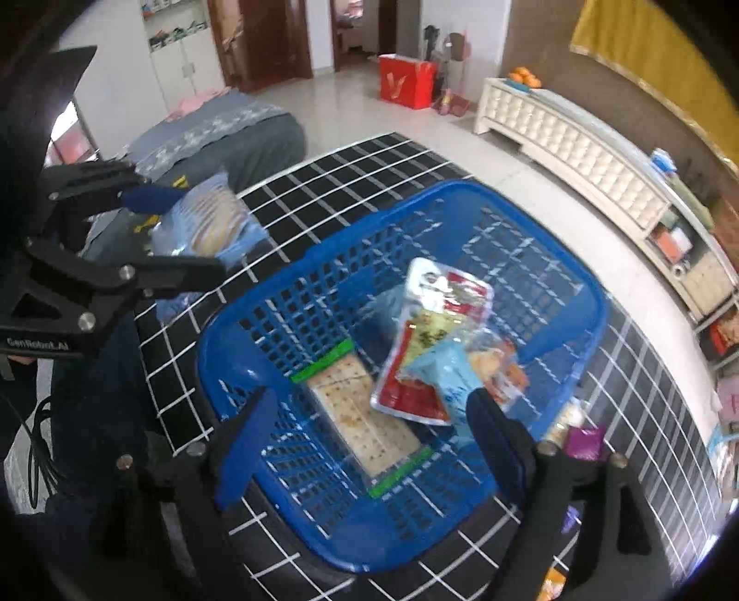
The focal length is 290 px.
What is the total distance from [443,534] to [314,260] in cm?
17.7

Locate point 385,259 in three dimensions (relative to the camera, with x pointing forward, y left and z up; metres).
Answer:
(0.234, -0.012, 0.046)

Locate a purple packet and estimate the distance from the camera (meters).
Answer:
(584, 442), 0.209 meters

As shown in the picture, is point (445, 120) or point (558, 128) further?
point (445, 120)

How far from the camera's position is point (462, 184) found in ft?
0.716

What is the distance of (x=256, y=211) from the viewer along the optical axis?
39.4cm

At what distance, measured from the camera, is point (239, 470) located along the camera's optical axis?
0.073 metres

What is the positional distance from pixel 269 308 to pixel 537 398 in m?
0.191

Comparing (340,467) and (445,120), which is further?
(445,120)

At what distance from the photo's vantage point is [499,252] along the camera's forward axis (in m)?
0.244

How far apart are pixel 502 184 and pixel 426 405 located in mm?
1259

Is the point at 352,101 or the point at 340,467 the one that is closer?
the point at 340,467

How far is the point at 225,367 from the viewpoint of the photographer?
0.163 meters

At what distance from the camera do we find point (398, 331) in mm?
249

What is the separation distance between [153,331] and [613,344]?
0.624 meters

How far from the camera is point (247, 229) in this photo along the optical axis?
11.1cm

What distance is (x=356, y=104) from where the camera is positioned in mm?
1612

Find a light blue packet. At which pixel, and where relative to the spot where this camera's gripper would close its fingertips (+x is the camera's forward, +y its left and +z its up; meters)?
(444, 375), offset (0.065, -0.051, -0.007)

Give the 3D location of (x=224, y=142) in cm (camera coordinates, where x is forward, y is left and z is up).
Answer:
(55.7, 37.6, 44.2)
